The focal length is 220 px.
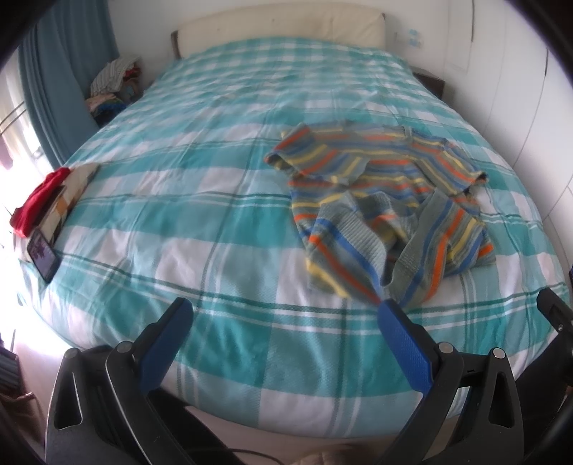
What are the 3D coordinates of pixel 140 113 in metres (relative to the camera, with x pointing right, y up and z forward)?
(-0.700, 0.602, 0.788)

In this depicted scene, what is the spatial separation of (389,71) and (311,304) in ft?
4.122

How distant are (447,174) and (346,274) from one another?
317 mm

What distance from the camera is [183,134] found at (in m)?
0.500

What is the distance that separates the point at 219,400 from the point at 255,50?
1632mm

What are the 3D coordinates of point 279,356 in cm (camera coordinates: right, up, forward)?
(-0.4, -12.0, 19.7)

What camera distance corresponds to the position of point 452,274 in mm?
215

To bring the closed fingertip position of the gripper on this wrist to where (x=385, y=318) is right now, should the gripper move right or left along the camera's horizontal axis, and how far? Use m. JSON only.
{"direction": "right", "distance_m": 0.053}

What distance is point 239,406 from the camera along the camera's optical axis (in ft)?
0.550

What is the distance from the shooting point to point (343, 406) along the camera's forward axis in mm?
160

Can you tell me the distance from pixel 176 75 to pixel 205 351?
1.718 meters

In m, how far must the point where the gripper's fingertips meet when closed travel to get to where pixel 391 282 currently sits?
0.111

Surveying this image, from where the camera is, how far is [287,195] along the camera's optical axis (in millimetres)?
329

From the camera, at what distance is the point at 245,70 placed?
0.976m

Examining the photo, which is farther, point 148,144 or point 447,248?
point 148,144

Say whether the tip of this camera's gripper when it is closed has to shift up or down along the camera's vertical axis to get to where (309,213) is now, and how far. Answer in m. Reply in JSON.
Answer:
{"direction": "up", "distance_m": 0.065}

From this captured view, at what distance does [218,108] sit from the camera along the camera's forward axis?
0.592 metres

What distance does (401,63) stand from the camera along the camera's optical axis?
944mm

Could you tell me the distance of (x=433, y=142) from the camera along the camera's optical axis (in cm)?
38.5

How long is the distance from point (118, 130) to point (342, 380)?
1.134 metres

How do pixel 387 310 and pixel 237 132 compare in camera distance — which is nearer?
pixel 387 310

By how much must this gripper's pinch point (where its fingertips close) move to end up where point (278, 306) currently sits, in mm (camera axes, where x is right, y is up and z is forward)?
(-6, -41, 99)

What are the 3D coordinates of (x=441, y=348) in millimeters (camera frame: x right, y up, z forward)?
(61, -43, 61)

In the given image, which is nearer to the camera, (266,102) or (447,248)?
(447,248)

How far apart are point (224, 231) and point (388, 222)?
8.41 inches

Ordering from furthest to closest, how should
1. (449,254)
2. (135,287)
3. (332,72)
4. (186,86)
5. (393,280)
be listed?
(186,86), (332,72), (135,287), (449,254), (393,280)

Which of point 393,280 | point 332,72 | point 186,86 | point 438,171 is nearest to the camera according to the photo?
point 393,280
